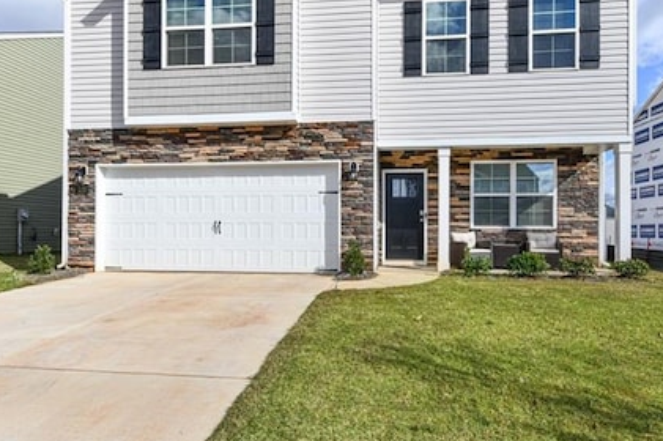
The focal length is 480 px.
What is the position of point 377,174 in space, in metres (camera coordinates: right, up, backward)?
(0.94, 0.95, -9.63)

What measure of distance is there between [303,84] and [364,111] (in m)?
1.29

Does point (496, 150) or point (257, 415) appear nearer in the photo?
point (257, 415)

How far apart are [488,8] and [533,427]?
8385mm

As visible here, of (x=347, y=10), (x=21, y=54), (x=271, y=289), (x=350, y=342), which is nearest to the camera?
(x=350, y=342)

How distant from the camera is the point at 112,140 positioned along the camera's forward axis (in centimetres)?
959

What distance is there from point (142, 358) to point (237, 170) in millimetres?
5602

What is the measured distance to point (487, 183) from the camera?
1012cm

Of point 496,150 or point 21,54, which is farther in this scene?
point 21,54

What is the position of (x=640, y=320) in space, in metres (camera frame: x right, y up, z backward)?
(3.52, -1.13, -5.35)

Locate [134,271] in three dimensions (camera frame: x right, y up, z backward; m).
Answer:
(-3.91, -1.01, -9.63)

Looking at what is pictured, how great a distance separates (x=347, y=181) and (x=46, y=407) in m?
6.42

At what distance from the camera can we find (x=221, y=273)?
9308 mm

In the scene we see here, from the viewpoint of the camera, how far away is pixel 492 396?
3271mm

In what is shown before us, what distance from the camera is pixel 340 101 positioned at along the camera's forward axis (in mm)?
9001

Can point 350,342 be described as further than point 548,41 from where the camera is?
No

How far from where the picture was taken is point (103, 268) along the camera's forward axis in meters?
9.72

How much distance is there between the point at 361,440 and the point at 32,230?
15993 mm

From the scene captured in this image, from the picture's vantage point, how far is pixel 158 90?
30.0 feet

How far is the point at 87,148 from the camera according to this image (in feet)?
31.7

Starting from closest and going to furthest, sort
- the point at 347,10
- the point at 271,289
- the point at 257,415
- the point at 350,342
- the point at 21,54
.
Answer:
the point at 257,415, the point at 350,342, the point at 271,289, the point at 347,10, the point at 21,54

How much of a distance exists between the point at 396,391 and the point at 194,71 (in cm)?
759

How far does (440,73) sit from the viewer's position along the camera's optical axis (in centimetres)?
931
